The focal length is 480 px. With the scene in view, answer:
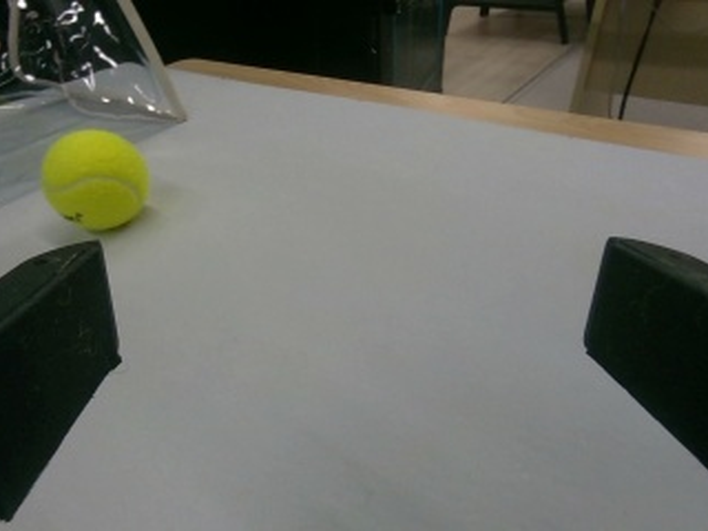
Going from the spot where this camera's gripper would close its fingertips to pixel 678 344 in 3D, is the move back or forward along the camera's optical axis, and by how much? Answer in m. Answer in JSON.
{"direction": "back", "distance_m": 0.037}

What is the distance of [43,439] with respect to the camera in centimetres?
6.2

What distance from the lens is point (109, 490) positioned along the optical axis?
178 millimetres

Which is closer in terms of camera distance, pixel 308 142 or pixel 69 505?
pixel 69 505

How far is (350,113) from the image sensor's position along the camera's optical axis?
0.460 m

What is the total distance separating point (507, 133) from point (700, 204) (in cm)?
14.8

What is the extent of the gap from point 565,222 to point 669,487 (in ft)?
0.550

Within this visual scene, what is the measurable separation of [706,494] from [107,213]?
326mm

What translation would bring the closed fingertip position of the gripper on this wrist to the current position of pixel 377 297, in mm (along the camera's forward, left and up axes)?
(144, -12, -10)

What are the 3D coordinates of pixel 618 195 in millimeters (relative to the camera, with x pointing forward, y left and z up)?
(325, -170, 45)

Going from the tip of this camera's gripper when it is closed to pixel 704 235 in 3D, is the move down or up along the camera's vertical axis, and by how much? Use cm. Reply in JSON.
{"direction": "up", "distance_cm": 2.3}

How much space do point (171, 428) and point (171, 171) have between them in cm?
25.2

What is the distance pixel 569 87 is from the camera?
235.3 cm

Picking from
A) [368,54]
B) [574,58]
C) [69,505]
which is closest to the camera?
[69,505]

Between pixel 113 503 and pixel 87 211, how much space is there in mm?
189

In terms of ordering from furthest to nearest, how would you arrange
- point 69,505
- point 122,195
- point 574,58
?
1. point 574,58
2. point 122,195
3. point 69,505

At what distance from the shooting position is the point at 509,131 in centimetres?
41.1

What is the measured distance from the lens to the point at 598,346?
90 mm

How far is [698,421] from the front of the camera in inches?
2.91

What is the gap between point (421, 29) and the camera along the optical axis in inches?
73.04

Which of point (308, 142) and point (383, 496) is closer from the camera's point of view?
point (383, 496)

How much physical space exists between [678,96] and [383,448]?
63.19 inches

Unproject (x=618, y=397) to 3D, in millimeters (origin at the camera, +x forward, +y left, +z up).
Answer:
(202, -106, -53)

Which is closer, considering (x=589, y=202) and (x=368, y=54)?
(x=589, y=202)

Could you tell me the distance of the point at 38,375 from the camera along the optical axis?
0.061m

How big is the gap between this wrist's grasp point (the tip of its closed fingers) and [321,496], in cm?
10.0

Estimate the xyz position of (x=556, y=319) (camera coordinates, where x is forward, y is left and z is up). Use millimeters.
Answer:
(238, -96, -26)
